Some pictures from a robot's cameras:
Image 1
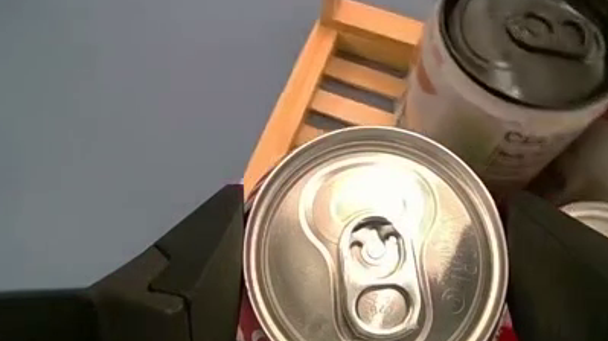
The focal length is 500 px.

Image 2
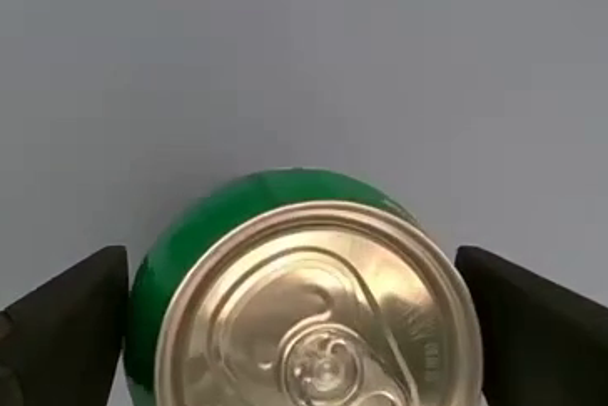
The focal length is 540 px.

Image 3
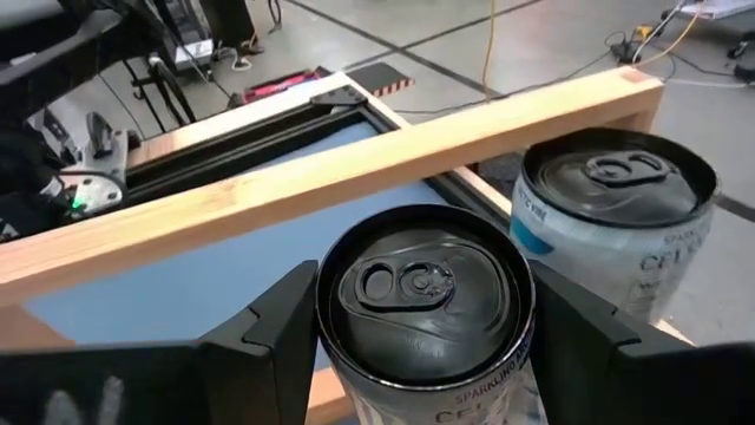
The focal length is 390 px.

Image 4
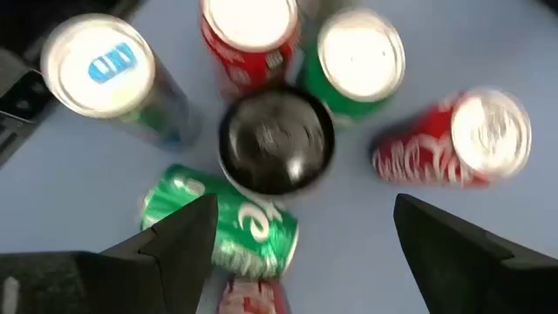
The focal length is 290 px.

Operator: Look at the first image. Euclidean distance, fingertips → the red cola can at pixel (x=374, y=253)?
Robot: Approx. 1.4cm.
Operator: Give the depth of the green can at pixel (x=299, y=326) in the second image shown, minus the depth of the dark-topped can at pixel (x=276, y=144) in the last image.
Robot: -3.9cm.
